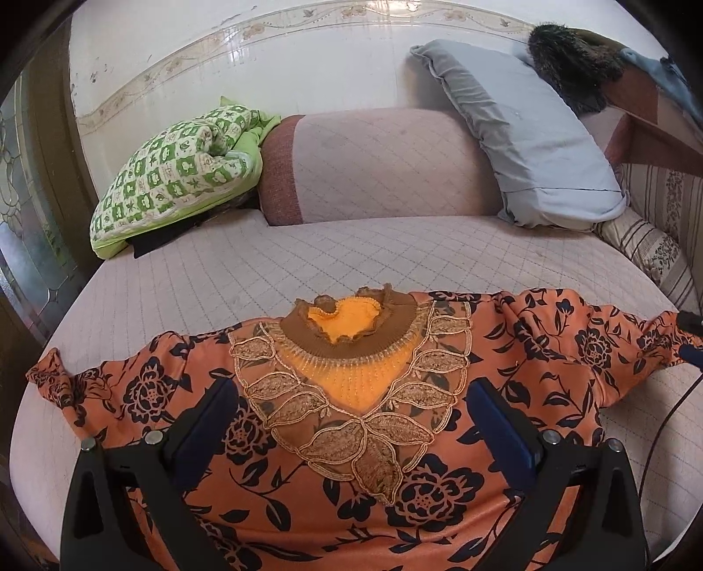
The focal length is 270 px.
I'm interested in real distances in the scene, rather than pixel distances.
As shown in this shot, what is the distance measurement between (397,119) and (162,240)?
58.6cm

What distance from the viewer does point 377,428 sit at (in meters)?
0.205

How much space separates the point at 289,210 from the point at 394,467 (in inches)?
19.91

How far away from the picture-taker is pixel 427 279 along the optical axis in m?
0.349

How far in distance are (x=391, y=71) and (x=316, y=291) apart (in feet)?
2.297

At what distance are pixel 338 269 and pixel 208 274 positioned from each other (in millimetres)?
224

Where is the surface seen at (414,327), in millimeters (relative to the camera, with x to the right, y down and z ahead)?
(66, 26, 271)

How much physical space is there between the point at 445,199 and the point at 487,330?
347 mm

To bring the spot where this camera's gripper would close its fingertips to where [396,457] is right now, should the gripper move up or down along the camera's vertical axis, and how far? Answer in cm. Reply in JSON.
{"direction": "down", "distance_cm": 8.8}

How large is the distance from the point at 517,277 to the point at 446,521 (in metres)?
0.328

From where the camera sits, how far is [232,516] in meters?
0.143

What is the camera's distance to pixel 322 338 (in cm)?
27.0

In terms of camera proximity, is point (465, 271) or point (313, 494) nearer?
point (313, 494)

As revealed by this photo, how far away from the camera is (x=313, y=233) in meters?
0.483

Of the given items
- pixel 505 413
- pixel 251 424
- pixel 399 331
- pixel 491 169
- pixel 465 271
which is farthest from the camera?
pixel 491 169

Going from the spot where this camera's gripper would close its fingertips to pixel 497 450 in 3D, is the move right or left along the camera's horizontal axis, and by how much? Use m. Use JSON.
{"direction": "right", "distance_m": 0.053}

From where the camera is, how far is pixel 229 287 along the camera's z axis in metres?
0.379

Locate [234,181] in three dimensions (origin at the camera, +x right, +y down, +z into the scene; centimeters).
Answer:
(-20.6, -21.4, 41.3)

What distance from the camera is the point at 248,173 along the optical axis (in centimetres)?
42.7

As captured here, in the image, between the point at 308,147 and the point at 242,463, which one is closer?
the point at 242,463

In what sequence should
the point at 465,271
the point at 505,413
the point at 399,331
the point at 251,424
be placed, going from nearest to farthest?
the point at 505,413, the point at 251,424, the point at 399,331, the point at 465,271

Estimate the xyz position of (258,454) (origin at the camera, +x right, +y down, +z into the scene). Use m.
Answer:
(-0.076, 0.127, 0.189)

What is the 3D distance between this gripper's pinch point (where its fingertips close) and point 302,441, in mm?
113

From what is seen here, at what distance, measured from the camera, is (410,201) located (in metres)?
0.515

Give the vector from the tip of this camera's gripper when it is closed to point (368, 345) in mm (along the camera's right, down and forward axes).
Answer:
(18, 7, 131)

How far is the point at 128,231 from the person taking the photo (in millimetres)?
433
